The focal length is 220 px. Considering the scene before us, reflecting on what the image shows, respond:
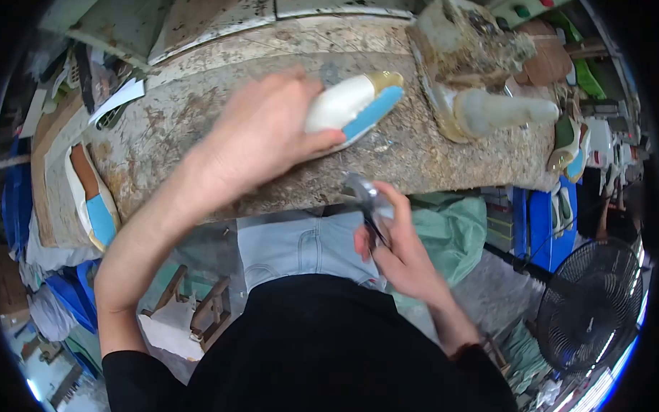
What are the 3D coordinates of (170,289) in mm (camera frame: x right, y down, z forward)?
(-761, 400, 803)

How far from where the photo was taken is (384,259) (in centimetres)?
25.3

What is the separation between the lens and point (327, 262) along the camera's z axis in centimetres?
45.2

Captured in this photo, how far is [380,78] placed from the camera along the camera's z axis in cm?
21.3

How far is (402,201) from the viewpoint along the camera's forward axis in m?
0.25

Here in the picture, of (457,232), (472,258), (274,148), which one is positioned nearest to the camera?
(274,148)

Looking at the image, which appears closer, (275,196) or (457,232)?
(275,196)

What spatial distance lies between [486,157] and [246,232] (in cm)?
53.9

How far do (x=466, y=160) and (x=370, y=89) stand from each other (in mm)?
214

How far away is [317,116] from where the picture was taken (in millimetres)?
219

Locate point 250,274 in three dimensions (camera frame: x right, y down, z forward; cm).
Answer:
(-18.3, 15.9, 47.7)

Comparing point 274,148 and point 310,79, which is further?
point 310,79

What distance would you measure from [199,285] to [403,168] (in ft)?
3.96

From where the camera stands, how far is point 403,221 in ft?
0.81

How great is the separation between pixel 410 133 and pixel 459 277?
86.1cm

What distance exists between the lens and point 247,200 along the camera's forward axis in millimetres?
291

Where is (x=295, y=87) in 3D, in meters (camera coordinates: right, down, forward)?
(-0.027, -0.099, 0.164)

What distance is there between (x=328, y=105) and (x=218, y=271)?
1116 millimetres

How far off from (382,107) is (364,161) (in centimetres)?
7.9

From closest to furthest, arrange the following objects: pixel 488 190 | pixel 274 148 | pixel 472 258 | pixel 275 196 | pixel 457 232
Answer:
pixel 274 148 → pixel 275 196 → pixel 457 232 → pixel 472 258 → pixel 488 190

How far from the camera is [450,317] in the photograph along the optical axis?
0.27 metres

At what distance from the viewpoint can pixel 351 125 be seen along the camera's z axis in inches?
9.30

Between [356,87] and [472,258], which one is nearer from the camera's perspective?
[356,87]
